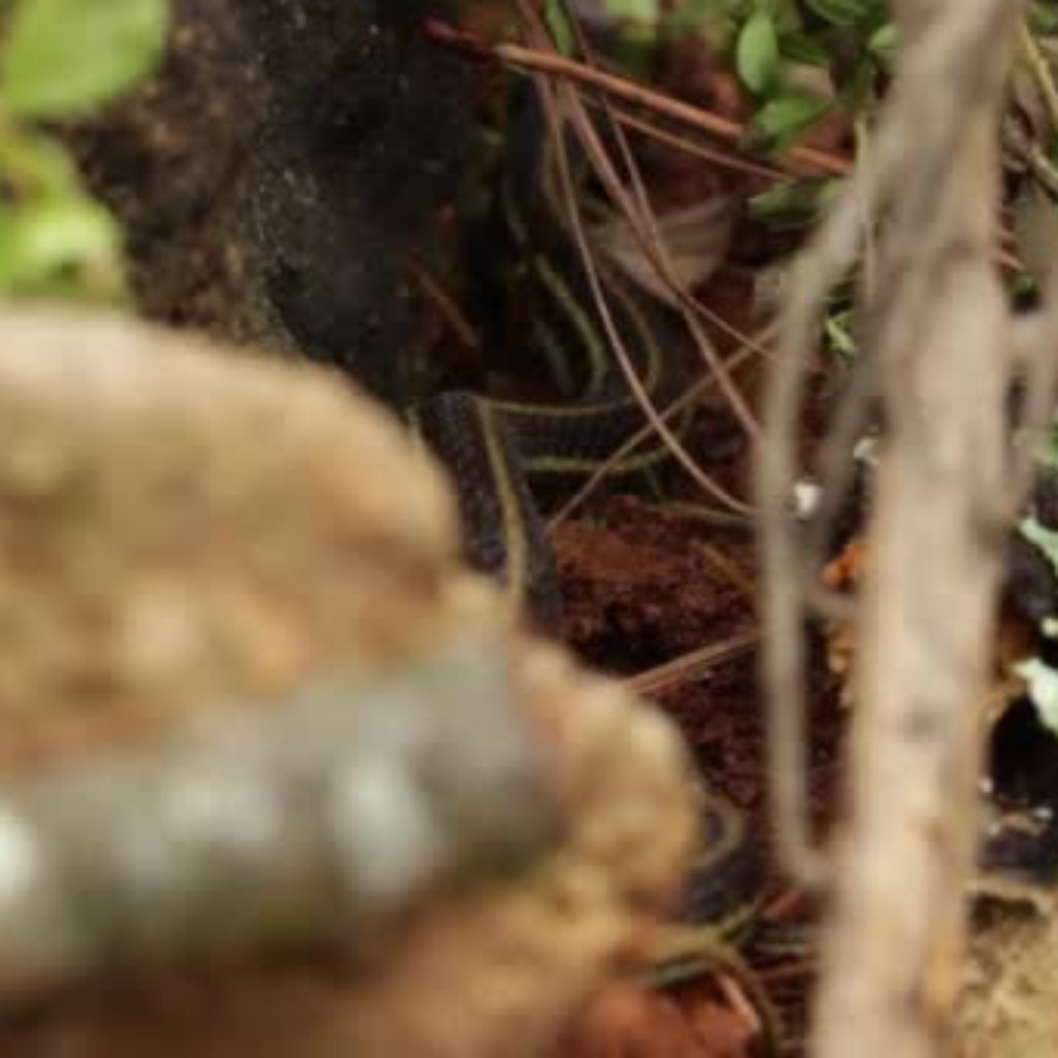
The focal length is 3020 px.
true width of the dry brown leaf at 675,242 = 1.8 centimetres.
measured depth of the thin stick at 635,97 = 63.0 centimetres.
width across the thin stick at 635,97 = 0.4 centimetres.
